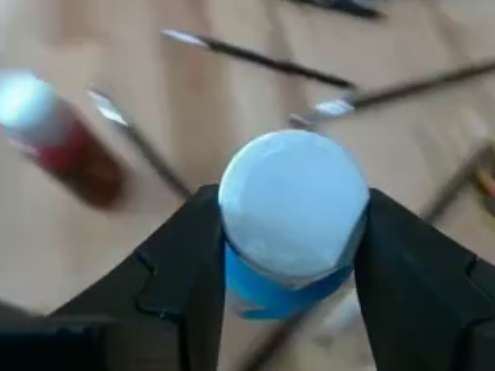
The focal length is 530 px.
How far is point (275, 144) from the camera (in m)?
0.093
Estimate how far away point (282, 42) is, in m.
0.345
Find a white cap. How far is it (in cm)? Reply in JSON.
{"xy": [293, 188], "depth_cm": 9.1}
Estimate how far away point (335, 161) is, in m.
0.093
